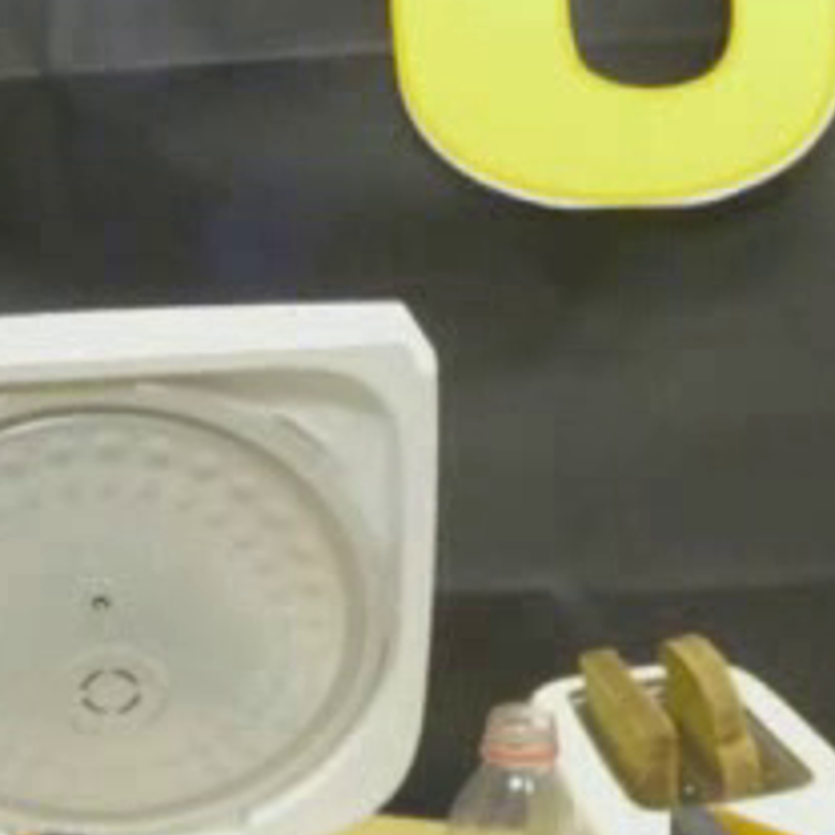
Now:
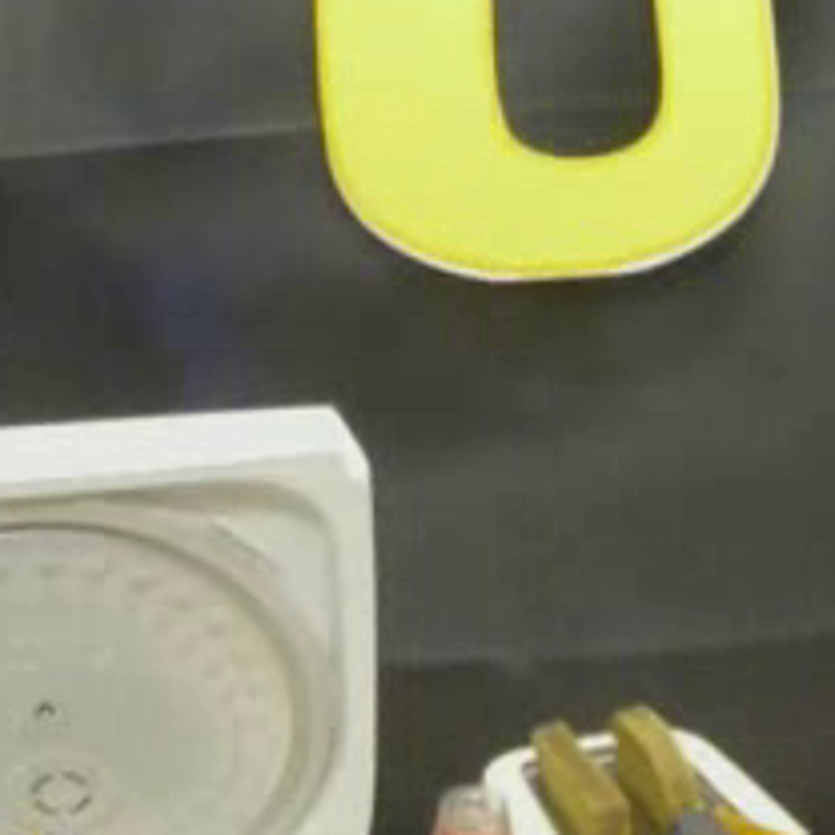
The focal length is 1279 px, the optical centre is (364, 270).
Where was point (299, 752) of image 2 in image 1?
[352, 657]
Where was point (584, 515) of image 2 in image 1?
[640, 448]
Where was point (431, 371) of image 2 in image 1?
[494, 294]
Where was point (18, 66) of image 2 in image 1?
out of view
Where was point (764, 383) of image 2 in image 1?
[826, 321]
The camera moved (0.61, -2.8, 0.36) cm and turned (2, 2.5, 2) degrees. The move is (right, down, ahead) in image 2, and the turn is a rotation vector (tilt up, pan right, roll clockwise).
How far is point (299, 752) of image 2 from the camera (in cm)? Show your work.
Match in image 1: (352, 657)
Lens distortion: too large to triangulate
Estimated depth ≈ 49.3 cm
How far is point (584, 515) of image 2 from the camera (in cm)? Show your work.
Match in image 1: (640, 448)
Lens distortion: too large to triangulate
Estimated depth ≈ 84.6 cm
